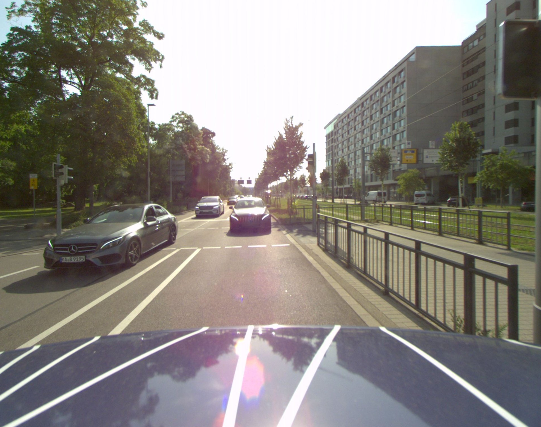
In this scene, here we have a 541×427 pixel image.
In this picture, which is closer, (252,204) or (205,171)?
(252,204)

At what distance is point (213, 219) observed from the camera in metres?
18.5

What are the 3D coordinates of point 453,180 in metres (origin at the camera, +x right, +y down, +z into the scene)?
(39.74, -7.44, 59.25)

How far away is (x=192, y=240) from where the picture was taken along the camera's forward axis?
9.79 m

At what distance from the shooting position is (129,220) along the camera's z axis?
322 inches

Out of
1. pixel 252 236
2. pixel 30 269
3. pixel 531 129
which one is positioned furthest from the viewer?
pixel 531 129

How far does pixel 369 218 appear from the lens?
15.9m

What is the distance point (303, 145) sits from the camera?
742 inches

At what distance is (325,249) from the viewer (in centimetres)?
676

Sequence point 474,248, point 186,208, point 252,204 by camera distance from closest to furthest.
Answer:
1. point 474,248
2. point 252,204
3. point 186,208

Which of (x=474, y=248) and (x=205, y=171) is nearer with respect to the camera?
(x=474, y=248)

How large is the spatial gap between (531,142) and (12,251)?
65485mm

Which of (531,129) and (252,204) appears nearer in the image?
(252,204)

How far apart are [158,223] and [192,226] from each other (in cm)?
727

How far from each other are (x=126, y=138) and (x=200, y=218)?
25.2ft

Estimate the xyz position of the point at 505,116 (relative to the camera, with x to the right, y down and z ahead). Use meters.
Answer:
(1.73, -0.72, 2.00)

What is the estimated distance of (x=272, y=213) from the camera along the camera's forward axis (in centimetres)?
2021

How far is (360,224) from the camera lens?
13428mm

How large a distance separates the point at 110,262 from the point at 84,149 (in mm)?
12985

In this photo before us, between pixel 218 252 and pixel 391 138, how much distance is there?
69.1m

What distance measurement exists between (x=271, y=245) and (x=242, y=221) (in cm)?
266

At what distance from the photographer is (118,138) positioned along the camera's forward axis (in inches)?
612

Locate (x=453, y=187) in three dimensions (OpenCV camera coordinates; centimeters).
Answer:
(3982, -591, 5930)
